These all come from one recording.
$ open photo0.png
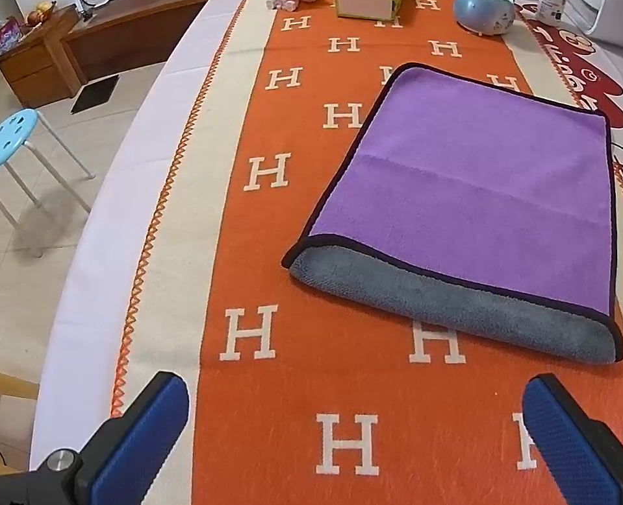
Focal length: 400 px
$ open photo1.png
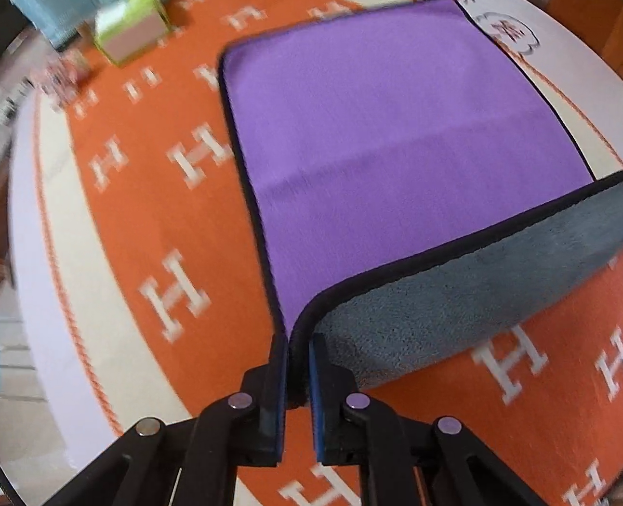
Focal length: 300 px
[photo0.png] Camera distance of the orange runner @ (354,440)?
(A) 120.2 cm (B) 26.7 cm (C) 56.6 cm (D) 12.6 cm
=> B
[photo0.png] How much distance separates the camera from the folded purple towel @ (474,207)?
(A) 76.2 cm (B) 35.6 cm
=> B
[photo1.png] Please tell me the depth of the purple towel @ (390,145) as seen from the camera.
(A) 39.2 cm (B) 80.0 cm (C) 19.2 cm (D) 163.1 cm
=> C
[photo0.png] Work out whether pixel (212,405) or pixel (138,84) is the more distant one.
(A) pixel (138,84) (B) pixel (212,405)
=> A
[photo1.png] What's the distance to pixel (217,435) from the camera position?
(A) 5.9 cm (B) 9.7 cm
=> A
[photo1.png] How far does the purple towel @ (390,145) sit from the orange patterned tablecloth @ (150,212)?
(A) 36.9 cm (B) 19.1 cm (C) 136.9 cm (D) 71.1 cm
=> B
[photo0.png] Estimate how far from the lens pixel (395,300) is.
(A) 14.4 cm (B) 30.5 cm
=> B
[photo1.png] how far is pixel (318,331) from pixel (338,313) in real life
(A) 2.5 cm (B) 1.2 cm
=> B
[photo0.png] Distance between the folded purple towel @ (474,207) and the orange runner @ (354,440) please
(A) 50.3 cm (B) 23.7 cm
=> B
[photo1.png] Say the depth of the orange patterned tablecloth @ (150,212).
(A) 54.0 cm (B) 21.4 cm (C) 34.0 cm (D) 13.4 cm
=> B
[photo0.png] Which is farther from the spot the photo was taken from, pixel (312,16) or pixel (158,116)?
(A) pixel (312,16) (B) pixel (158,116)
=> A
